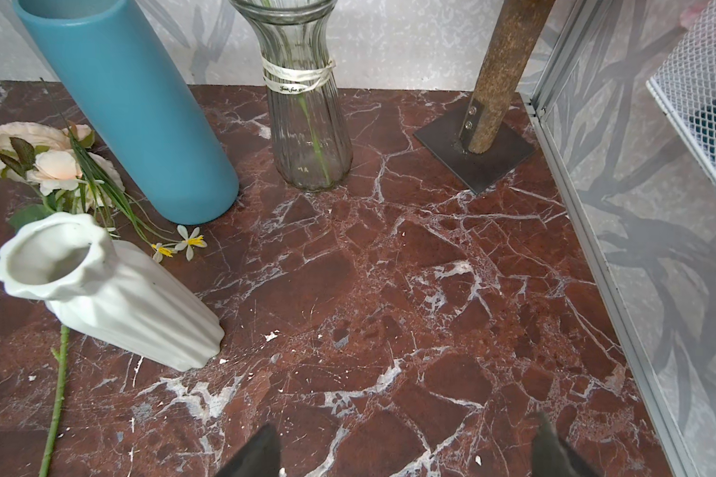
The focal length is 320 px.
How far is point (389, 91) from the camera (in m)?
0.556
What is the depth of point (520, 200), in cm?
47.7
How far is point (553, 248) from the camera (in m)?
0.443
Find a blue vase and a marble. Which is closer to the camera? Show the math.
Blue vase: at (168, 125), depth: about 29.7 cm
Marble: at (406, 301), depth: about 38.5 cm
Comparison: 29.7 < 38.5
Answer: blue vase
